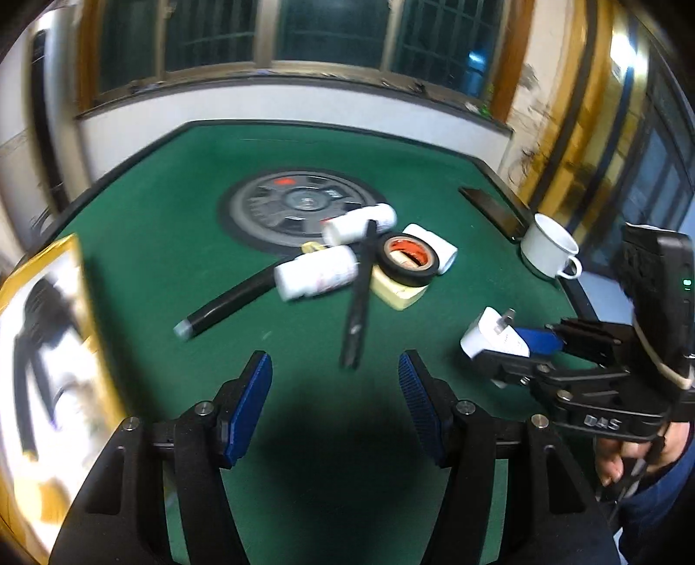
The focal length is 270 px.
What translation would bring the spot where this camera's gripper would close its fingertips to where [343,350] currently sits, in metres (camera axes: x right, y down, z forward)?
(0.007, 0.011, 0.055)

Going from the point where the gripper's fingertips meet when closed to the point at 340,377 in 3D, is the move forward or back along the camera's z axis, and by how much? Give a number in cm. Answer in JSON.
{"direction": "forward", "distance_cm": 4.8}

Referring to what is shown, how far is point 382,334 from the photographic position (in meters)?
0.207

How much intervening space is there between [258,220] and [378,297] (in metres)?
0.158

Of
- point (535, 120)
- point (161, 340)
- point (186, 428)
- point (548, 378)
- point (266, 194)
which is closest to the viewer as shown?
point (186, 428)

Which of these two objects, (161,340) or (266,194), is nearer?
(161,340)

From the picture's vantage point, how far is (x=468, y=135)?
1.061 m

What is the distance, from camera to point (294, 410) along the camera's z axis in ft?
0.517

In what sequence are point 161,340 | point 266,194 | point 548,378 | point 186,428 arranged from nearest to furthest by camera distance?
point 186,428
point 548,378
point 161,340
point 266,194

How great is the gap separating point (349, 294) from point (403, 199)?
8.15 inches

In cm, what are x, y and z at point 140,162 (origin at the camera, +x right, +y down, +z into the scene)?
(-38.3, -24.2, 38.2)

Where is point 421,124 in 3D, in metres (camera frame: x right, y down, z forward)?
(0.408, -0.761, 1.053)

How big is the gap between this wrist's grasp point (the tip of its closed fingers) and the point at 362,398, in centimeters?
6.0

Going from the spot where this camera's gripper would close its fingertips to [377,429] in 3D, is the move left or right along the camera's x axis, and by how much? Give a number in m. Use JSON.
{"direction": "right", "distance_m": 0.028}

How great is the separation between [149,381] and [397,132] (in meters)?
1.307

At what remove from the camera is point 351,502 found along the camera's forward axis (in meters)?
0.120

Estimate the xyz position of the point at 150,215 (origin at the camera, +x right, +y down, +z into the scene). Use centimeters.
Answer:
(-23.3, -8.8, 27.2)

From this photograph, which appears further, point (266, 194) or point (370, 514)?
point (266, 194)

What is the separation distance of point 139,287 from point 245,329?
11.8cm

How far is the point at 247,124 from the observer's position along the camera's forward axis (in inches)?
21.87

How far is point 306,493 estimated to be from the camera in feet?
0.397

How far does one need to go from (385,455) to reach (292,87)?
1.302 metres

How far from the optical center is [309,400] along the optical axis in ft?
0.537

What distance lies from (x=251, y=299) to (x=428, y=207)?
0.917ft

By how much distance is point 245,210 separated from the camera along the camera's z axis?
0.294 meters

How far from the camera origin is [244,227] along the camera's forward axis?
27.3 cm
